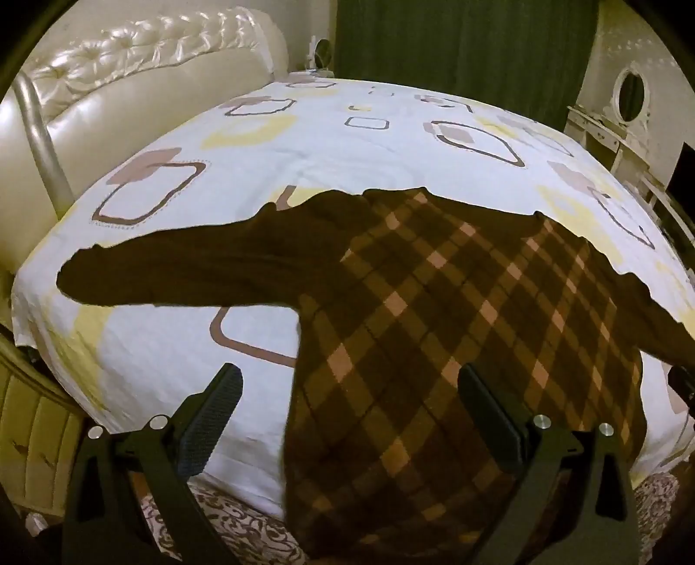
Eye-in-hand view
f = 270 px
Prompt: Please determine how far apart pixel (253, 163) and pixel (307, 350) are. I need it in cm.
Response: 44.3 cm.

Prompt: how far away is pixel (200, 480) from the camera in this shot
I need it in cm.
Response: 11.9 cm.

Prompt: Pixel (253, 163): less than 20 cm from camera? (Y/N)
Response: N.

